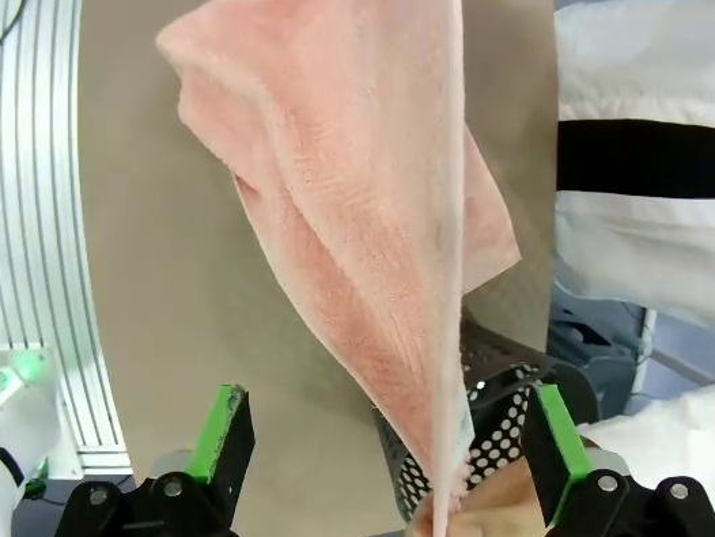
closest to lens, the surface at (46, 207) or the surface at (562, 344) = the surface at (46, 207)
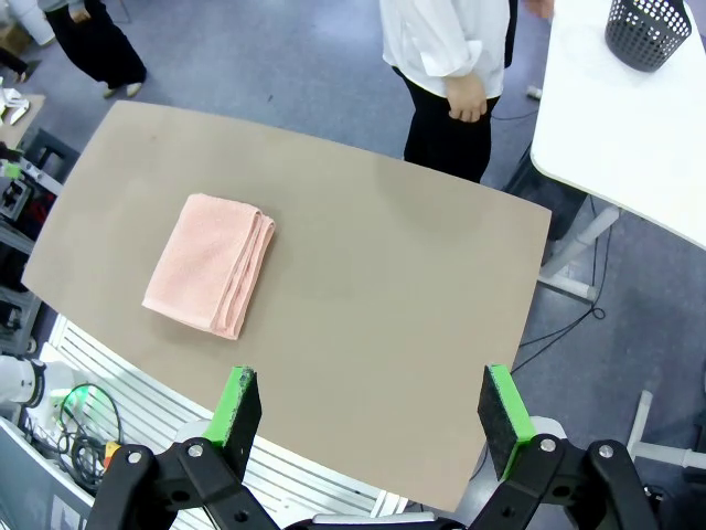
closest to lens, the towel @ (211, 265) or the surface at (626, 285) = the towel @ (211, 265)
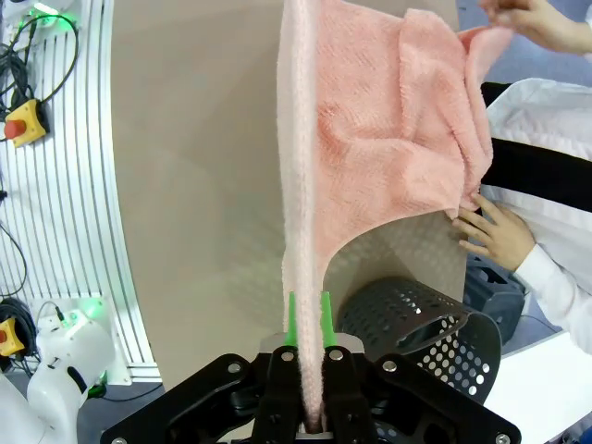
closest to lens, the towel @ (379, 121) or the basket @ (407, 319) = the basket
